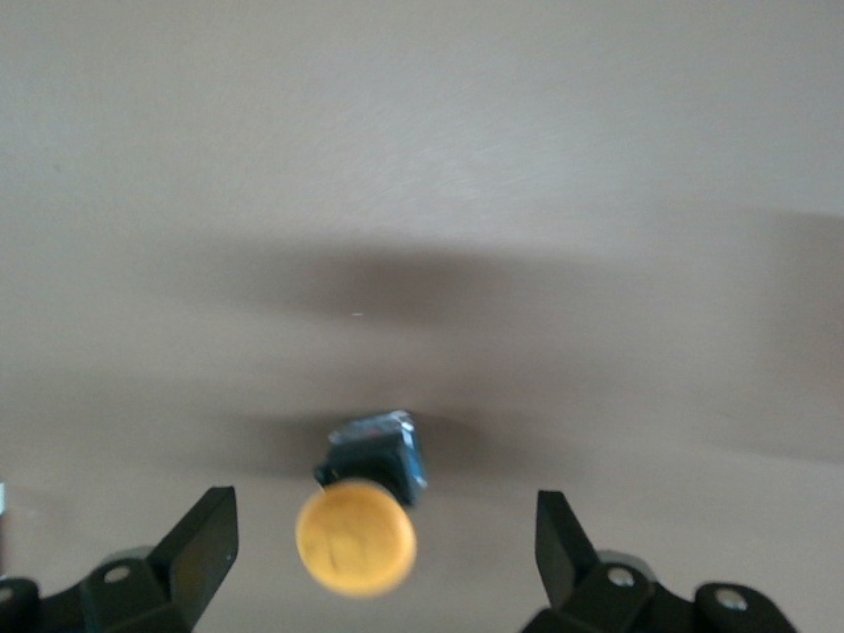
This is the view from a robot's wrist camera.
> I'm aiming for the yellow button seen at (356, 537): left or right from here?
Left
